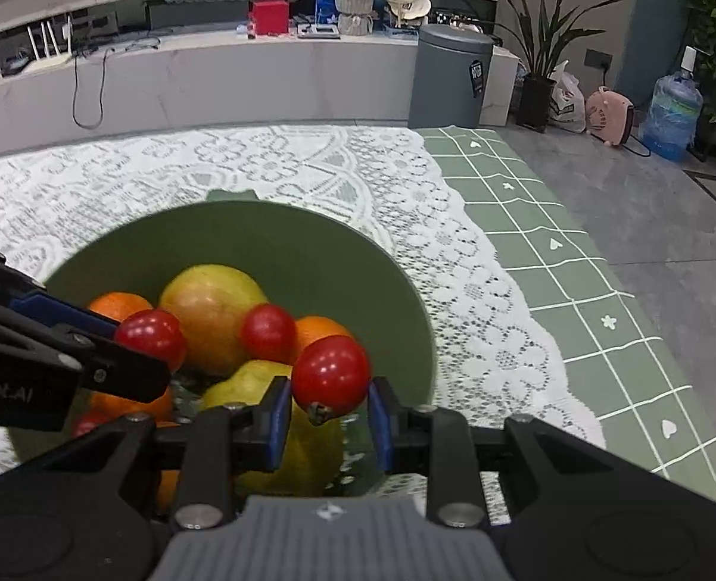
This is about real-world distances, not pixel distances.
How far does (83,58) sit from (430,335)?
5.514 feet

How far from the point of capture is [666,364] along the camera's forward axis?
0.927 feet

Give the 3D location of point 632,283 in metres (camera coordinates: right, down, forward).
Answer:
(0.730, -0.015, 1.026)

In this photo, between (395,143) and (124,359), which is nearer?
(124,359)

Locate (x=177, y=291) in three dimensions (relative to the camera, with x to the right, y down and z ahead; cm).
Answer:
(-9.6, 0.1, 22.6)

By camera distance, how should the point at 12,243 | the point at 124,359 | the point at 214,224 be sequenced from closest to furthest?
1. the point at 124,359
2. the point at 214,224
3. the point at 12,243

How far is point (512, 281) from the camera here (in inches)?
13.37

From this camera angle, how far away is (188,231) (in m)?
0.25

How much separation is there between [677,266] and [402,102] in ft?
3.61

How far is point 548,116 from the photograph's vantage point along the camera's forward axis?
1.70 metres

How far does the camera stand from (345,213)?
1.275ft

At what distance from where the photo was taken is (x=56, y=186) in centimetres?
40.4

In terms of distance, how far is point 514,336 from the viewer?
0.30m

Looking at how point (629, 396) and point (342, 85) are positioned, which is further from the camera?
point (342, 85)

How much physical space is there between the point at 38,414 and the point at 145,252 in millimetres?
169

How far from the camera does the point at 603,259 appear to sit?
36.8 cm

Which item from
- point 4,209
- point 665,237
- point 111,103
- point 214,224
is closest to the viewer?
point 214,224

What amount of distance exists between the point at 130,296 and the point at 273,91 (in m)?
1.41

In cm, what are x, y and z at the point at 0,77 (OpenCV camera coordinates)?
(-138.1, -83.6, 117.2)

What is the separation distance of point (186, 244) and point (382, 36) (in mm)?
1481

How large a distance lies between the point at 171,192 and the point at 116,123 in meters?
1.29

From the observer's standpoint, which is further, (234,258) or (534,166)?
(534,166)

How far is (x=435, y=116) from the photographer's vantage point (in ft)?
4.53
